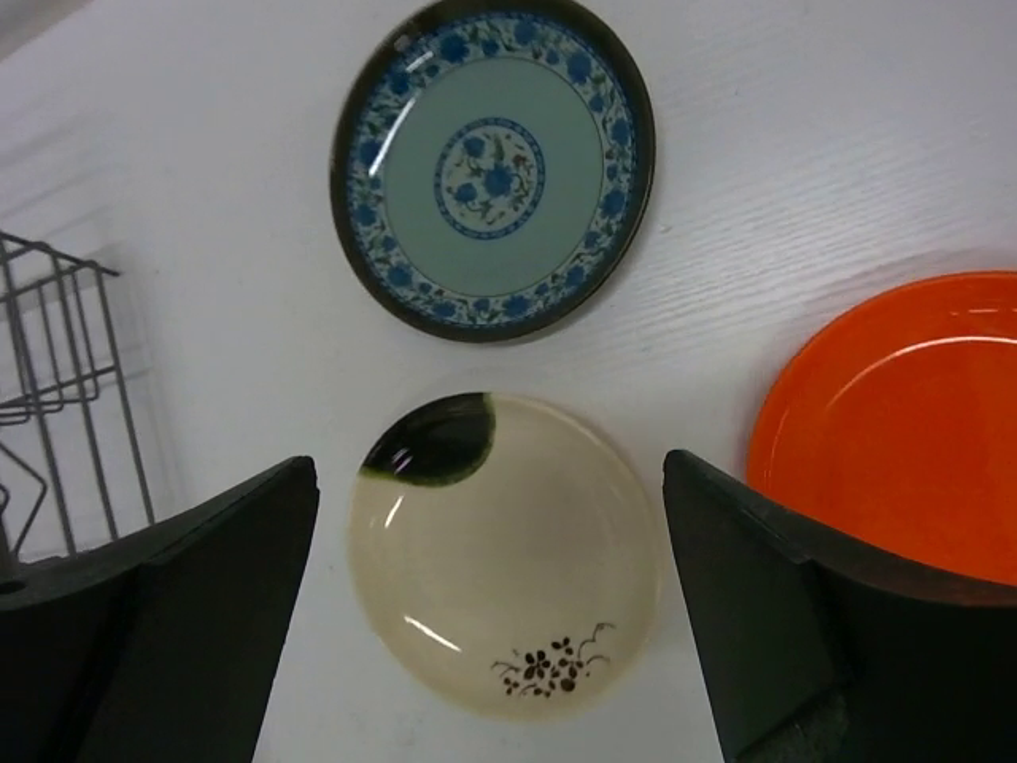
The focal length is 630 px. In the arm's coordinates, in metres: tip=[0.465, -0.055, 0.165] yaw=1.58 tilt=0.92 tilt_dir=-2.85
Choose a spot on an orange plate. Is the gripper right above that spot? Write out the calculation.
Orange plate: at (884, 437)
Where the gripper would land: (609, 428)
Error right in the image ≈ 0.106 m
Error up in the image ≈ -0.002 m
Image right, in the arm's axes = (cos(yaw), sin(yaw)) = (cos(1.58), sin(1.58)) = (-0.009, 1.000)
Image up, in the arm's axes = (-sin(yaw), cos(yaw)) = (-1.000, -0.009)
Move = error right · image right + error up · image up = 0.106 · (-0.009, 1.000) + (-0.002) · (-1.000, -0.009) = (0.001, 0.106) m
Target = tip + move = (0.465, -0.055) + (0.001, 0.106) = (0.466, 0.051) m
Distance to move = √(0.001² + 0.106²) = 0.106 m
Lined up (within 0.02 m)? 0.106 ≥ 0.02, so no
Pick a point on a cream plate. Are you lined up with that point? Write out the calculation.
Cream plate: at (506, 557)
Where the gripper would land: (609, 428)
Error right in the image ≈ -0.051 m
Error up in the image ≈ -0.062 m
Image right, in the arm's axes = (cos(yaw), sin(yaw)) = (cos(1.58), sin(1.58)) = (-0.009, 1.000)
Image up, in the arm's axes = (-sin(yaw), cos(yaw)) = (-1.000, -0.009)
Move = error right · image right + error up · image up = -0.051 · (-0.009, 1.000) + (-0.062) · (-1.000, -0.009) = (0.062, -0.050) m
Target = tip + move = (0.465, -0.055) + (0.062, -0.050) = (0.527, -0.105) m
Distance to move = √(0.062² + (-0.050)²) = 0.080 m
Lined up (within 0.02 m)? 0.080 ≥ 0.02, so no
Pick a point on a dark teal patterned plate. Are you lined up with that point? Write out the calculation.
Dark teal patterned plate: at (493, 151)
Where the gripper would land: (609, 428)
Error right in the image ≈ -0.049 m
Error up in the image ≈ 0.126 m
Image right, in the arm's axes = (cos(yaw), sin(yaw)) = (cos(1.58), sin(1.58)) = (-0.009, 1.000)
Image up, in the arm's axes = (-sin(yaw), cos(yaw)) = (-1.000, -0.009)
Move = error right · image right + error up · image up = -0.049 · (-0.009, 1.000) + 0.126 · (-1.000, -0.009) = (-0.126, -0.050) m
Target = tip + move = (0.465, -0.055) + (-0.126, -0.050) = (0.339, -0.105) m
Distance to move = √((-0.126)² + (-0.050)²) = 0.136 m
Lined up (within 0.02 m)? 0.136 ≥ 0.02, so no
